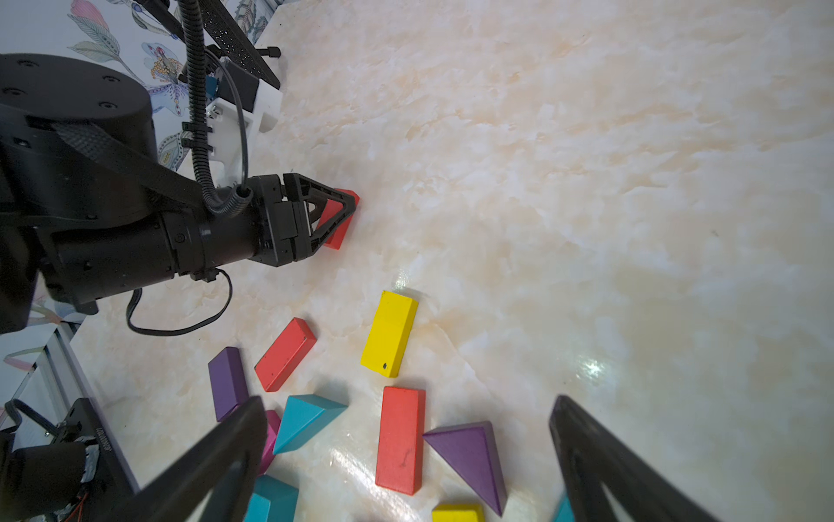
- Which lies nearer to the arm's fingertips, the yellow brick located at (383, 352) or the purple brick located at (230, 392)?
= yellow brick
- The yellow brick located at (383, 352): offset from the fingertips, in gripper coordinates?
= left 0.021 m, then down 0.087 m, then forward 0.115 m
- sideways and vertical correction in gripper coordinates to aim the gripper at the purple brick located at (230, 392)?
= left 0.177 m, then down 0.159 m
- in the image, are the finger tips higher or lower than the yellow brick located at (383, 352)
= lower
